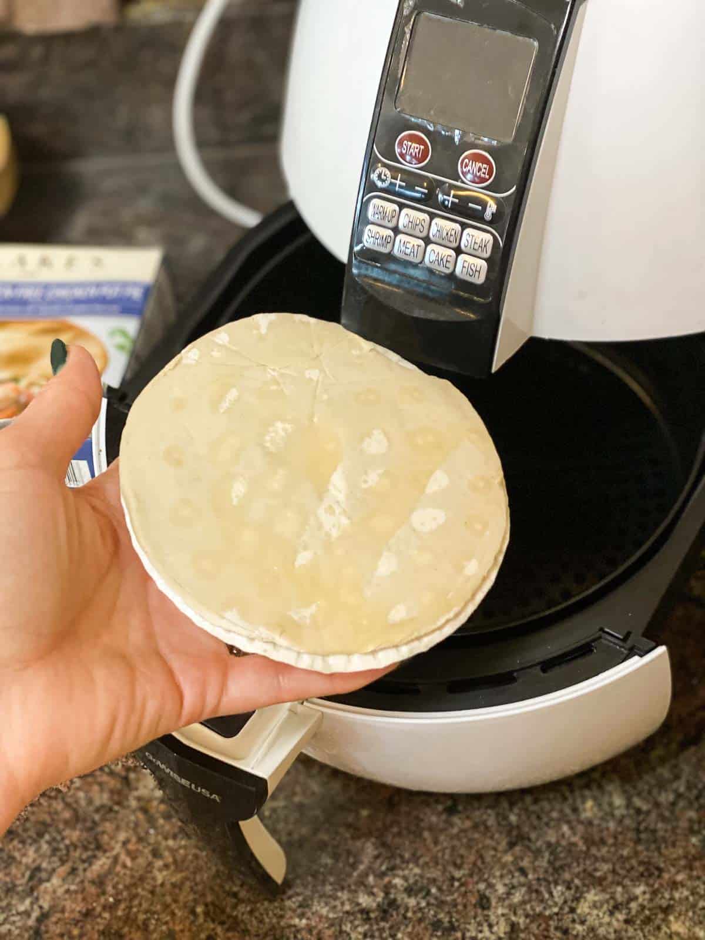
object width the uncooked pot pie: 12.2cm
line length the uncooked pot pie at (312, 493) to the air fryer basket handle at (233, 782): 11.4cm
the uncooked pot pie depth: 52.6cm
